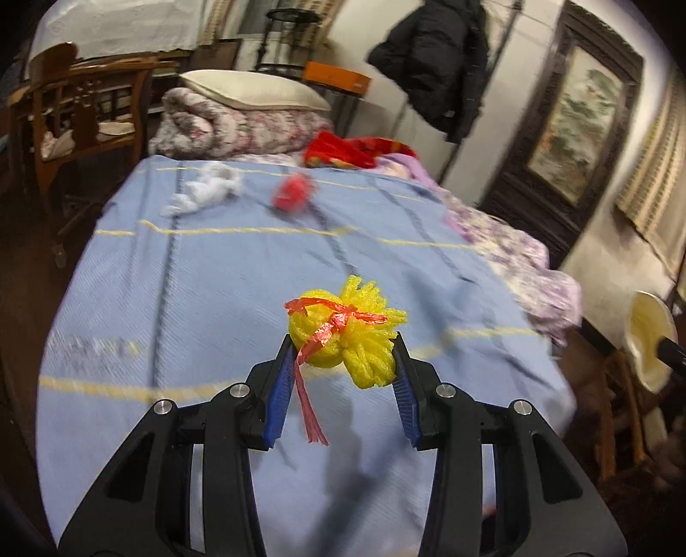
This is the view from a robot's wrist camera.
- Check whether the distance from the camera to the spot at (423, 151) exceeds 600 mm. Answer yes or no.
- Yes
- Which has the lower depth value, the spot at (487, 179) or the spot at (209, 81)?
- The spot at (209, 81)
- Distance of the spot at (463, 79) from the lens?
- About 798 mm
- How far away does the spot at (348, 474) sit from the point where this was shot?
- About 115 mm
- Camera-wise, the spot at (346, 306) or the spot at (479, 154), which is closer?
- The spot at (346, 306)
